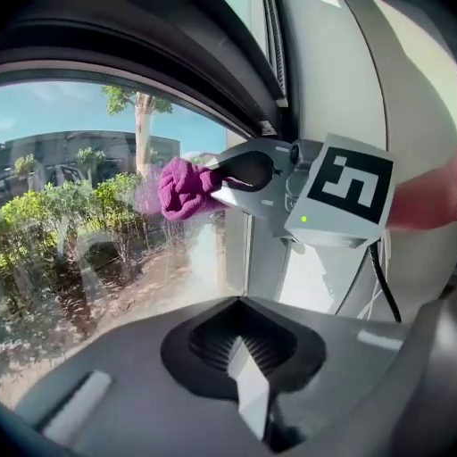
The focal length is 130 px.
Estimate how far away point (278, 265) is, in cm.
44.8
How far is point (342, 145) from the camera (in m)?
0.080
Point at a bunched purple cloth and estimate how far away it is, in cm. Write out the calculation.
Pixel: (183, 188)
Edges: (158, 190), (220, 185)
Apparent size = sqrt((220 - 158)^2 + (190 - 185)^2) = 62 px
Physical size: about 7.1 cm
Distance from the camera = focal length * physical size / apparent size = 130 * 7.1 / 62 = 14.9 cm
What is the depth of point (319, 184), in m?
0.087
